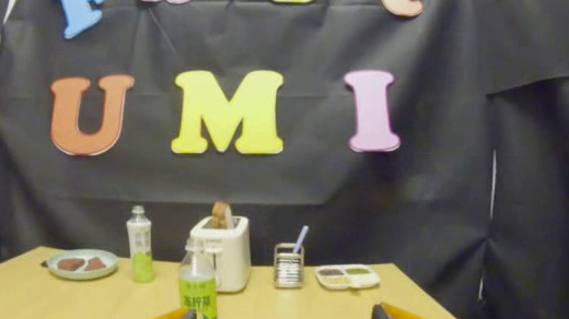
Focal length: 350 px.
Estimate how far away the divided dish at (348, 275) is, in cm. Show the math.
Real size ≈ 15.6 cm
Opposite edges: (316, 277), (379, 277)
Size in pixels = 379 - 316 = 63 px
Depth = focal length · real size / size in pixels = 350 · 15.6 / 63 = 86.7 cm
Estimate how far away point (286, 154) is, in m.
1.080
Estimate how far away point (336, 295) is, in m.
0.758
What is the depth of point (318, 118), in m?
1.090
